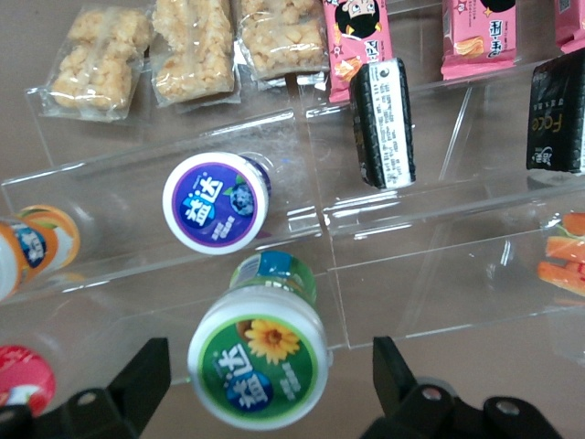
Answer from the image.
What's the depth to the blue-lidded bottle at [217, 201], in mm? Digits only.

184

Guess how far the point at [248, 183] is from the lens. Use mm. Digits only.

183

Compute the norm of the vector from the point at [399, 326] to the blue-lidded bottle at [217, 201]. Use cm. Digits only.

27.1

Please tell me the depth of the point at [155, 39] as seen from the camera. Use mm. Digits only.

310

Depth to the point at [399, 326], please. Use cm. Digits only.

37.3

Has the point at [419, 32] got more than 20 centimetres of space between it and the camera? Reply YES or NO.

YES

